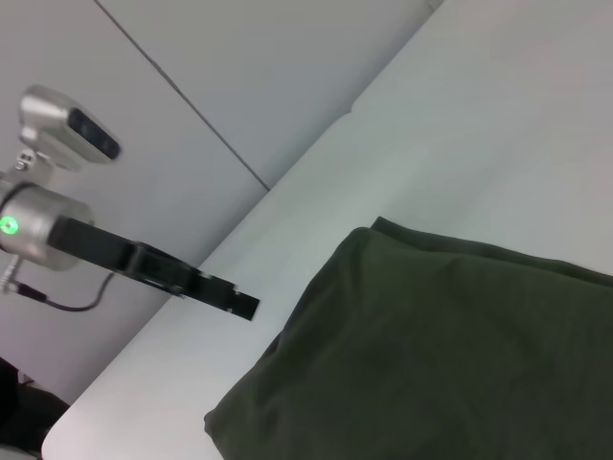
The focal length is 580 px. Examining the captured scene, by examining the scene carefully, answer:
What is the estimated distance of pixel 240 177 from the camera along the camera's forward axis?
813mm

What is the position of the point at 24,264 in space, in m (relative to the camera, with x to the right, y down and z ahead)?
(-0.346, 0.038, 0.706)

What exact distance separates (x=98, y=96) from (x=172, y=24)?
134 millimetres

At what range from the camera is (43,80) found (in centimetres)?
69.3

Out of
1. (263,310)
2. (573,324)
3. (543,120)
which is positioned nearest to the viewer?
(573,324)

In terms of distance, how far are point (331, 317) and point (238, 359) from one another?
0.124 m

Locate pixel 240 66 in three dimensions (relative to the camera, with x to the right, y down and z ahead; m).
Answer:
(-0.096, -0.226, 0.794)

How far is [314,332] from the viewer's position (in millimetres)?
467

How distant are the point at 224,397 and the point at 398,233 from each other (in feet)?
0.658

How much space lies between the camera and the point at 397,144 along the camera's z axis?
63.9 centimetres

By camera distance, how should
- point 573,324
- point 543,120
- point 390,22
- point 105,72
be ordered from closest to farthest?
point 573,324
point 543,120
point 105,72
point 390,22

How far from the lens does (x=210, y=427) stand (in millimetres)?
474

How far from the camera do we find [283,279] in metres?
0.591

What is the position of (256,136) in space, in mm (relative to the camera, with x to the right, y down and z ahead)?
(-78, -135, 815)

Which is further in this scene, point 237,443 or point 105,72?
point 105,72

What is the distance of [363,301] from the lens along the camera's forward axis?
45.0 centimetres

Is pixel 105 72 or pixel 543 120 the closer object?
pixel 543 120

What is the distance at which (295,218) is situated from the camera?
0.685 meters

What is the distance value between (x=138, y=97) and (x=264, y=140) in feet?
0.583

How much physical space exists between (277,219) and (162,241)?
0.170 meters

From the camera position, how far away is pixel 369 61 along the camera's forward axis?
87.6 centimetres

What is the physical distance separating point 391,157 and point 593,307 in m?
0.337

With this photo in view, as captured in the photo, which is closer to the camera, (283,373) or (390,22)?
(283,373)
